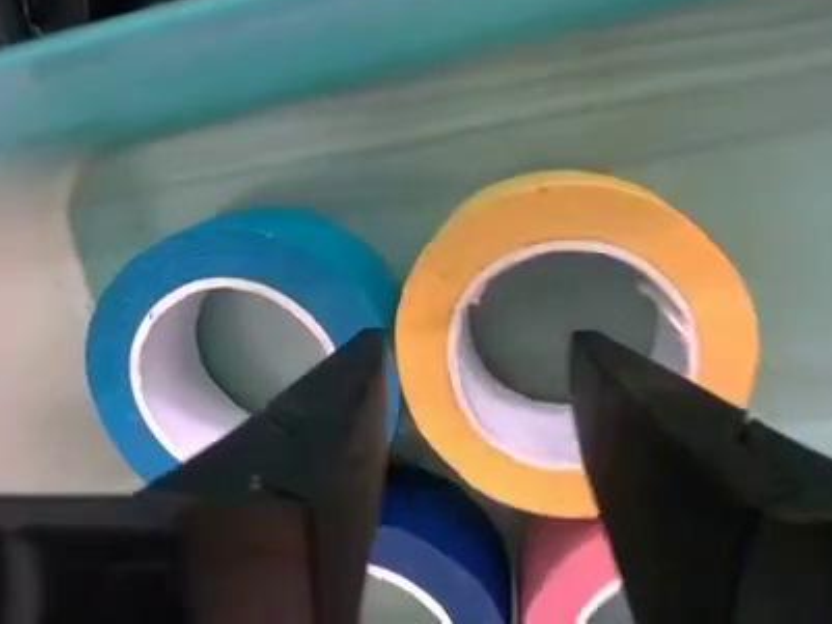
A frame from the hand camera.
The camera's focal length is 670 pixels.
The side-to-side move that centers the gripper on the blue roll at (440, 554) is 0.6 centimetres to the left.
The side offset from the fingertips to the yellow tape roll at (501, 434) works out to 0.5 centimetres to the right.
In the gripper's forward direction, the gap from the tips to the yellow tape roll at (501, 434) measures 0.7 centimetres.
